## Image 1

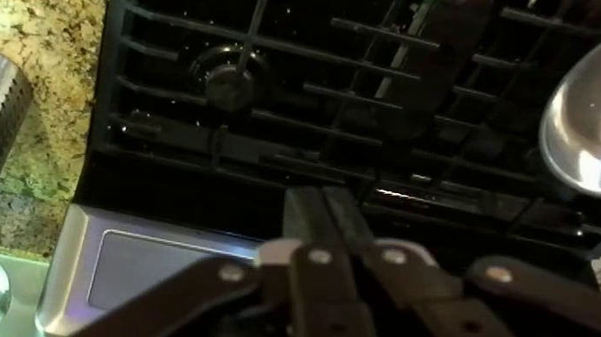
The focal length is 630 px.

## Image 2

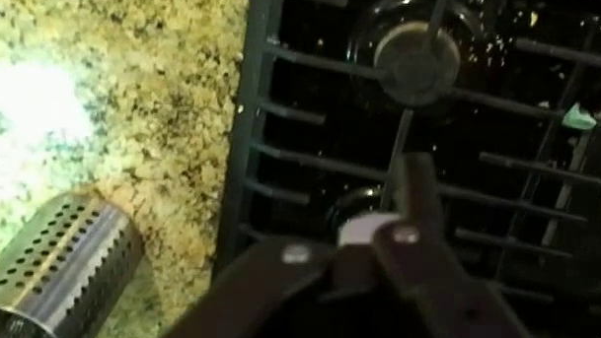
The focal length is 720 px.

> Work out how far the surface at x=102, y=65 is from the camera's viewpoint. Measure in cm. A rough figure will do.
73 centimetres.
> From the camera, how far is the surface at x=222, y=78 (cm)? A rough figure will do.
72 centimetres.
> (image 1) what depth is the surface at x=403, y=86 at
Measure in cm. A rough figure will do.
78 centimetres.
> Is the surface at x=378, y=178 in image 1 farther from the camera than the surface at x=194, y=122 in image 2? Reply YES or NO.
YES.
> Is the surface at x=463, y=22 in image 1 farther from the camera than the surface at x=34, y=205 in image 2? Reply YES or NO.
NO.
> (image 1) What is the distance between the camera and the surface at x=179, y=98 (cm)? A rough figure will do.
78 centimetres.
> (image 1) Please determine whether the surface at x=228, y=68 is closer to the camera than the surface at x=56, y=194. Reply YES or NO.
YES.
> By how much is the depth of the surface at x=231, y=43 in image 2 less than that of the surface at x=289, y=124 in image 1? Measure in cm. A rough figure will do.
13 centimetres.
